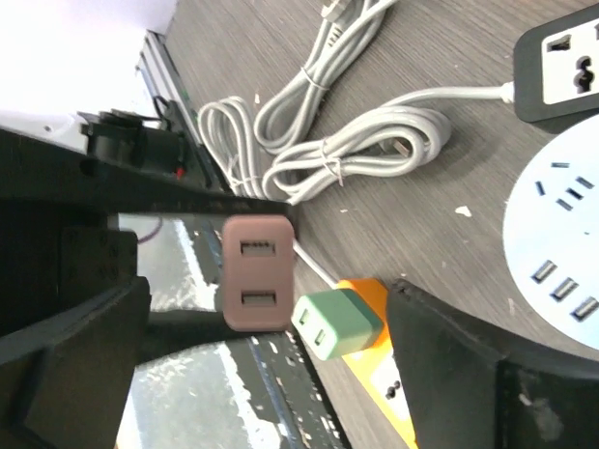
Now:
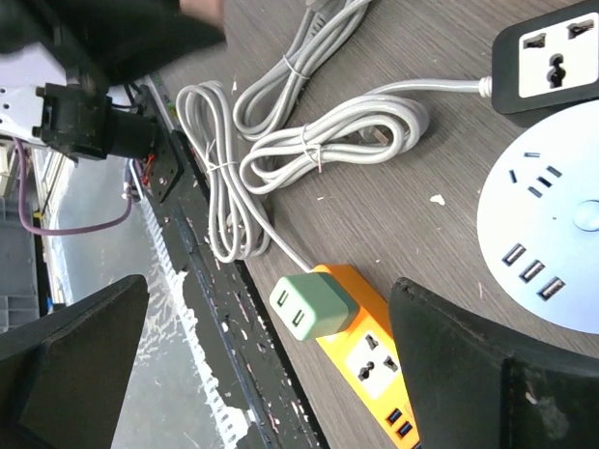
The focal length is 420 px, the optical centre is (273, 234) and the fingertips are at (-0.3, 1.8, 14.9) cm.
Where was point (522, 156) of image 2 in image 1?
[549, 167]
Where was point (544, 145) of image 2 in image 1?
[573, 153]
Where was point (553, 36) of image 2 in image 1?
[578, 37]
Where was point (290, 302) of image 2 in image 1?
[311, 321]
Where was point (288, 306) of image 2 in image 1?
[310, 325]
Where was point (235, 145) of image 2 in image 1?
[257, 159]
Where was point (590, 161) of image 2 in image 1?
out of view
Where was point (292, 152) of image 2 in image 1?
[312, 165]
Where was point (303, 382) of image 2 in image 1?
[333, 399]
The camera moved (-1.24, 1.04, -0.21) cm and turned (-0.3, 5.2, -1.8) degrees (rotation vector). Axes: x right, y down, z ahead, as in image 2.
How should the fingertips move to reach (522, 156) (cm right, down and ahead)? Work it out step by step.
Match in image 1: (549, 167)
Lens distortion: small
Without the rotation = (549, 167) rotated by (0.3, -5.2, 1.8) degrees = (499, 176)
Shift in x = 499 - 522 = -23 px
Pixels from centre = 499 - 273 = 226 px
Depth = (focal length · move right - pixels from centre · move ahead) / shift = (420 · (-1.24) - 226 · (-0.21)) / (-23) = (-520.8 - (-47.46)) / (-23) = -473.34 / (-23) = 20.6 cm
Right of the camera ≈ 12.4 cm
Down from the camera ≈ -3.9 cm
Offset = (right, down, depth) - fingertips = (12.4, -3.9, 20.6) - (-0.3, 1.8, 14.9) = (12.7, -5.7, 5.7) cm
Between the fingers? no
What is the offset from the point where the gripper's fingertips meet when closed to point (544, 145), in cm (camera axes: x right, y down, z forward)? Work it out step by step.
Match in image 1: (573, 153)
Lens distortion: small
Without the rotation = (573, 153) rotated by (0.3, -5.2, 1.8) degrees = (521, 164)
Shift in x = 521 - 544 = -23 px
Pixels from centre = 521 - 273 = 248 px
Depth = (focal length · move right - pixels from centre · move ahead) / shift = (420 · (-1.24) - 248 · (-0.21)) / (-23) = (-520.8 - (-52.08)) / (-23) = -468.72 / (-23) = 20.4 cm
Right of the camera ≈ 13.4 cm
Down from the camera ≈ -4.4 cm
Offset = (right, down, depth) - fingertips = (13.4, -4.4, 20.4) - (-0.3, 1.8, 14.9) = (13.7, -6.2, 5.5) cm
Between the fingers? no
